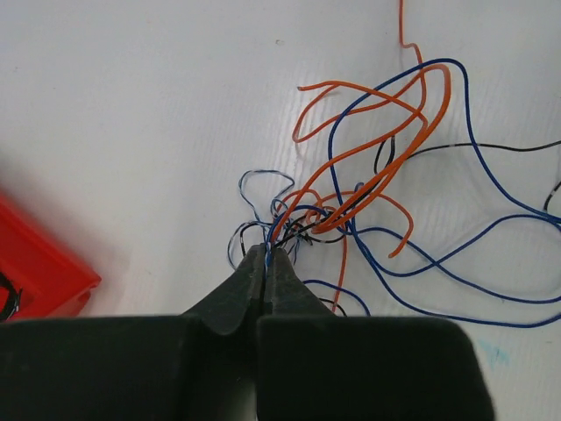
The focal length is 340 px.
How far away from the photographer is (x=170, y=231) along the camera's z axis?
0.706ft

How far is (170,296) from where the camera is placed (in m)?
0.213

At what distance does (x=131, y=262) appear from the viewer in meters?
0.217

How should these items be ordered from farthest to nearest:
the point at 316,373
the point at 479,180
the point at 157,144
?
the point at 157,144, the point at 479,180, the point at 316,373

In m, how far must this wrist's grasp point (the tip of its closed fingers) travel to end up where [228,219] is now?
0.069

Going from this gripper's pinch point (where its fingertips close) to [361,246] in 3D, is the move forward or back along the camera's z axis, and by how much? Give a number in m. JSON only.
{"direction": "forward", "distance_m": 0.051}

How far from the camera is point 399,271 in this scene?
19.8 cm

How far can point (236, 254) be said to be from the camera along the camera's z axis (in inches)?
8.26

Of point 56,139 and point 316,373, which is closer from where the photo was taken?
point 316,373

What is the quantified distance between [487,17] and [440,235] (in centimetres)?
13.2

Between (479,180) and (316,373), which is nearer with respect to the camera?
(316,373)

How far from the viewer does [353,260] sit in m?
0.202

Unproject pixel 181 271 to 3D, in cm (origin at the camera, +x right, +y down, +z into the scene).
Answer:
(-6.3, 3.5, 21.3)

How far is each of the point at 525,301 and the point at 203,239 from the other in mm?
189

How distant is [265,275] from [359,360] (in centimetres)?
7.7

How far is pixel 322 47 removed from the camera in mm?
211

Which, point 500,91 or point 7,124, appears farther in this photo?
point 7,124

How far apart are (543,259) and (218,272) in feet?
0.612

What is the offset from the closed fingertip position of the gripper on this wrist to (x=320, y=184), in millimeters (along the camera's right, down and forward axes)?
(28, -35, 57)

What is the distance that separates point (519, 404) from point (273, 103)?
0.729 feet

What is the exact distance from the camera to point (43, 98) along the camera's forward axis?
23.1 centimetres

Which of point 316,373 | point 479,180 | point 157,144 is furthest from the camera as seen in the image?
point 157,144

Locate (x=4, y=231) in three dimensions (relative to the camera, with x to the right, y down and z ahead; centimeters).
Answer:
(-15.3, 0.9, 18.7)

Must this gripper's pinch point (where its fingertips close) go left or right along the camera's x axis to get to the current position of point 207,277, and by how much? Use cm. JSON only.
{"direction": "left", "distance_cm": 4.1}

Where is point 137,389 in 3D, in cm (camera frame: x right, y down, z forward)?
(-1.3, 1.5, 3.0)

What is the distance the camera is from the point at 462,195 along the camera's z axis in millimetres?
197

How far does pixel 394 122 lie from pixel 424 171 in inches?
1.34
